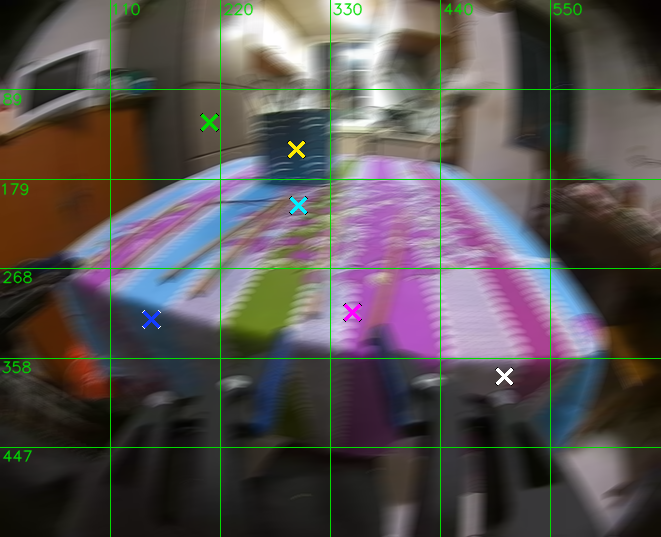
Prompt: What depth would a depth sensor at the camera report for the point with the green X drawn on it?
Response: 91.3 cm.

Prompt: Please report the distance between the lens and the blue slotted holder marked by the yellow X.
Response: 40.1 cm.

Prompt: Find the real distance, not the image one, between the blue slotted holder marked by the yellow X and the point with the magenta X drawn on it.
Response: 34.2 cm.

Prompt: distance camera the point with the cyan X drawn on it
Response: 35.2 cm.

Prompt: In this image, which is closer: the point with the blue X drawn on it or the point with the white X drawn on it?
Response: The point with the white X drawn on it.

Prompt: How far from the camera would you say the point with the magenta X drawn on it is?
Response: 17.1 cm.

